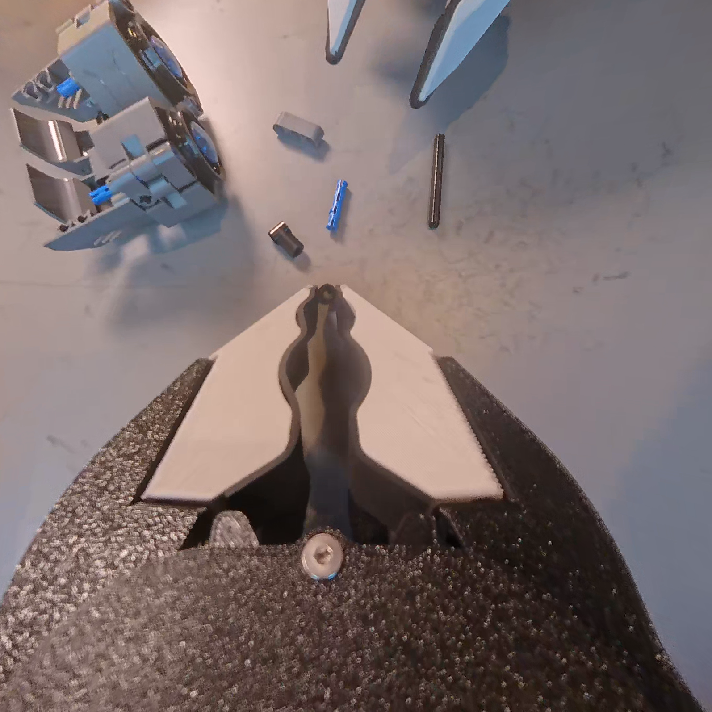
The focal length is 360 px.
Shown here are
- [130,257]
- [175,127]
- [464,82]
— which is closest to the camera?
[175,127]

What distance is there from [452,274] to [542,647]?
5.15 inches

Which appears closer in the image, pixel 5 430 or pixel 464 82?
pixel 5 430

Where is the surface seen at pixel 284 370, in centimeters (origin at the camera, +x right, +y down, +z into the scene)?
(-1.9, 0.3, 9.2)

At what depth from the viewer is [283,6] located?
17.5 cm

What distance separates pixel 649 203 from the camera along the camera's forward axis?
0.17 m

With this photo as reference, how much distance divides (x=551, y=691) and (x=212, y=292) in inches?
5.92

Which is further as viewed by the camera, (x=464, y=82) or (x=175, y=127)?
(x=464, y=82)

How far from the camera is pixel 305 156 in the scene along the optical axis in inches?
6.40

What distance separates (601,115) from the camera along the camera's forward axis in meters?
0.17

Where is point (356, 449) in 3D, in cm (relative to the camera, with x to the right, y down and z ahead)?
(0.0, 1.9, 7.6)

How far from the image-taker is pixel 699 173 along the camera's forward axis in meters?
0.17

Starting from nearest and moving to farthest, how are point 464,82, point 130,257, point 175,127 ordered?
1. point 175,127
2. point 130,257
3. point 464,82

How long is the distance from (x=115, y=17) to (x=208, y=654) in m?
0.20

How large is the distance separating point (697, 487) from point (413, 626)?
0.15m

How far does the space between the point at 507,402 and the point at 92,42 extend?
204 millimetres

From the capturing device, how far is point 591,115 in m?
0.17

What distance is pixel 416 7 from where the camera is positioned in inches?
6.99

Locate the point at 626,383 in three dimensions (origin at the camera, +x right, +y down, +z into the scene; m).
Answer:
(0.106, 0.010, 0.152)

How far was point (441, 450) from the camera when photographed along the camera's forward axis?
0.08m

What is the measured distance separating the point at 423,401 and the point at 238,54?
20.1 cm

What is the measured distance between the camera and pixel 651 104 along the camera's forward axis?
0.17 m

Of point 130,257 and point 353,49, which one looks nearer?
point 130,257
